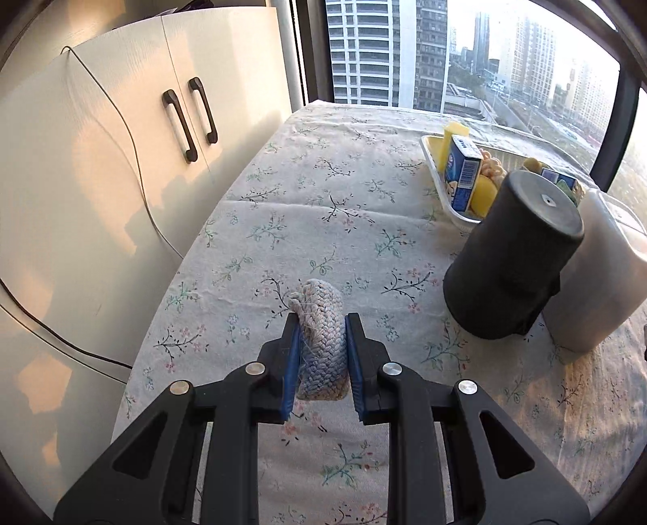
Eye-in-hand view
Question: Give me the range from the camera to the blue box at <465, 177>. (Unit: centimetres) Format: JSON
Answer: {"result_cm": 21.8}

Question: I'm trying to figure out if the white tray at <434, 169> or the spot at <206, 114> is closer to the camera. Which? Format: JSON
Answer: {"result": "white tray at <434, 169>"}

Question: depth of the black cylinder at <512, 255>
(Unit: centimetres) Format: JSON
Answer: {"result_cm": 11.8}

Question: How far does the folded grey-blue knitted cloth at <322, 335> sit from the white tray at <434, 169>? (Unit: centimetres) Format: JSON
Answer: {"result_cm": 24.8}

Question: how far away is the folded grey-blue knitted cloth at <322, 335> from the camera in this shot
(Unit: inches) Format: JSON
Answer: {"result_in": 4.1}

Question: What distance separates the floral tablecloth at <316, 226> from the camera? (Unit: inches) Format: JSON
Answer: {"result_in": 10.2}

